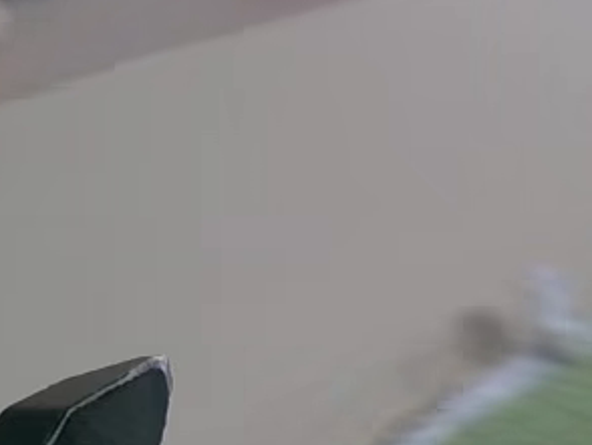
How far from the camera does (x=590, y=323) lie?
9.96 inches

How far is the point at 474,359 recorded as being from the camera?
0.794 feet

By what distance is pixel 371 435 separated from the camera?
0.715 ft

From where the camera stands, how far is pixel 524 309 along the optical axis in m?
0.261

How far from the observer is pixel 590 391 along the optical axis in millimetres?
227

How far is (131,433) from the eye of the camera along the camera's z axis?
90 mm

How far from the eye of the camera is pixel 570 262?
28.1cm

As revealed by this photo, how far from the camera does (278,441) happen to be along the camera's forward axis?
0.713 ft

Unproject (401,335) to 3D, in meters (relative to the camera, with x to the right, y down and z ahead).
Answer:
(0.034, 0.037, 0.252)

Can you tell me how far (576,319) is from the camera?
0.835 ft
